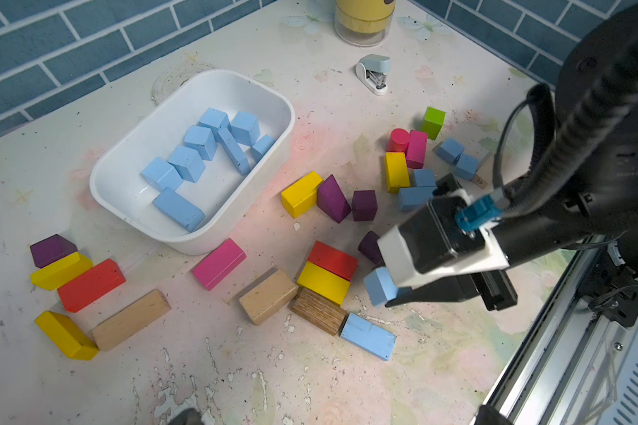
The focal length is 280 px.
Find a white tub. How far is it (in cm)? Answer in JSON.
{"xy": [228, 97], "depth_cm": 41.2}
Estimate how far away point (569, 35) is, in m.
0.531
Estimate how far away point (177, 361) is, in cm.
30.6
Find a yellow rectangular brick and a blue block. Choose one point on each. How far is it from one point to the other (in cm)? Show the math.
Yellow rectangular brick: at (60, 328), depth ≈ 28.8 cm
Blue block: at (360, 333), depth ≈ 31.6 cm
Difference across the image ≈ 31.4 cm
Depth difference = 31.6 − 28.8 = 2.8 cm
Total distance = √(difference across the image² + depth difference²) = √(31.4² + 2.8²) = 31.5 cm
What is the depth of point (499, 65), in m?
0.555
